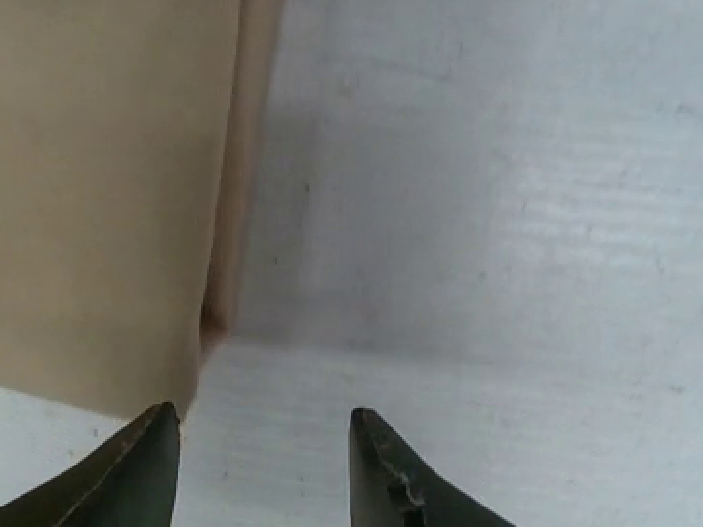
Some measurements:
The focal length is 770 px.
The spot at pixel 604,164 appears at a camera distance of 0.15m.
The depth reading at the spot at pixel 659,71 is 0.14m.
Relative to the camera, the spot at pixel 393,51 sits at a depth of 0.14m.
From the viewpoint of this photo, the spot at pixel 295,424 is 0.18m away.
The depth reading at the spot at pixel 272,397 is 0.18m.
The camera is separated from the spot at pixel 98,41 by 0.14m.
